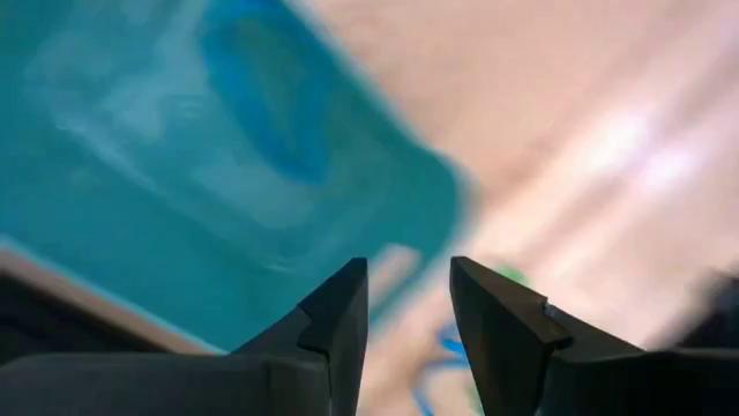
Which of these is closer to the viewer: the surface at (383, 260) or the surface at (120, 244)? the surface at (120, 244)
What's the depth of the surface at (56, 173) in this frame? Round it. about 14 cm
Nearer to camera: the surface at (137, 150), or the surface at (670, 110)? the surface at (137, 150)
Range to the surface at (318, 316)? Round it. about 7 cm
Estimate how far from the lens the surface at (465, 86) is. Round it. about 18 cm
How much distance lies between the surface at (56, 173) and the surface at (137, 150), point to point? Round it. about 3 cm
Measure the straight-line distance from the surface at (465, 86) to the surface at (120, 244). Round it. about 17 cm
